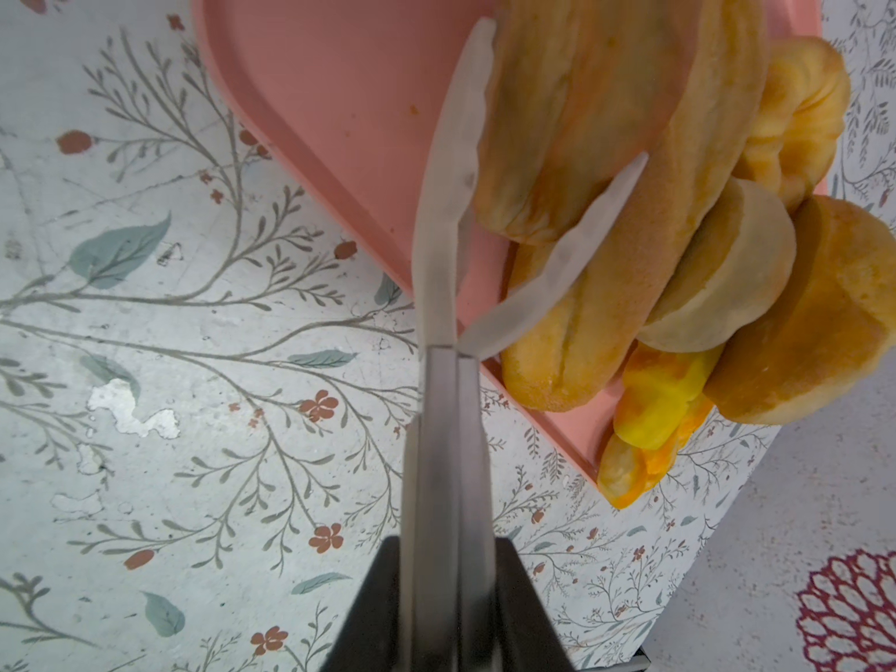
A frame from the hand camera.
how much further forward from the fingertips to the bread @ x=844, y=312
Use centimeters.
9.9 centimeters
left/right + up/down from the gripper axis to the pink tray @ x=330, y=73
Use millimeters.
Left by 38 millimeters, up by 103 millimeters
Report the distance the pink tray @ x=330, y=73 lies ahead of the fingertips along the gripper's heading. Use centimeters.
9.6 centimeters
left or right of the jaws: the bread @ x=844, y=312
Right
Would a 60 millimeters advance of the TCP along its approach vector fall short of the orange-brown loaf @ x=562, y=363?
Yep
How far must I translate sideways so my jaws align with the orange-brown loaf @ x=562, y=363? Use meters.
Right by 0.054 meters
